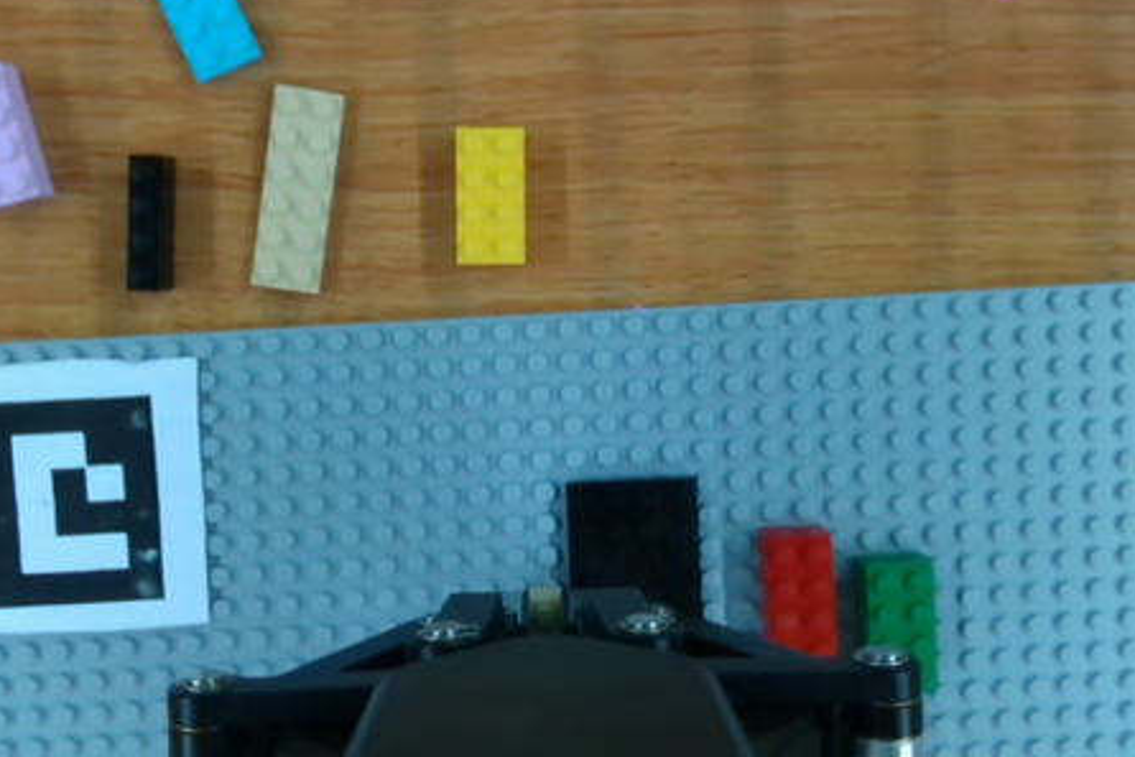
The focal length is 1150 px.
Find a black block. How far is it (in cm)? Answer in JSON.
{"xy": [631, 516], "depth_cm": 27.6}
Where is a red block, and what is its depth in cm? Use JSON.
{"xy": [794, 549], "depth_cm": 27.3}
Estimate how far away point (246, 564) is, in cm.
28.2
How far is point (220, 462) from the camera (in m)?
0.280
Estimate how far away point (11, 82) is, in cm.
26.6
